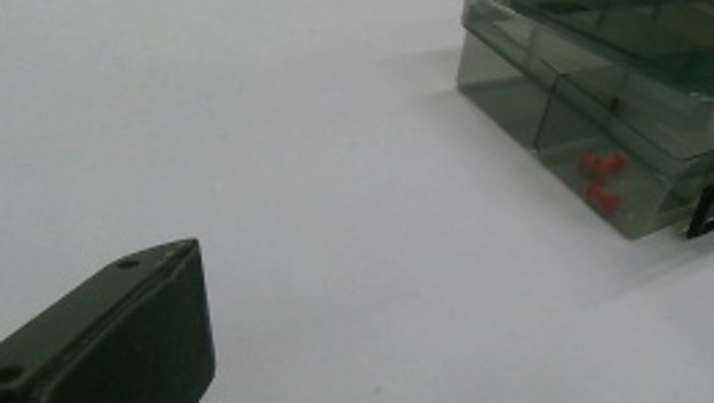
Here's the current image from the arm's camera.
1. Estimate depth: the box near (682, 88). Answer in millimetres.
198 millimetres
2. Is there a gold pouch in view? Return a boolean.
False
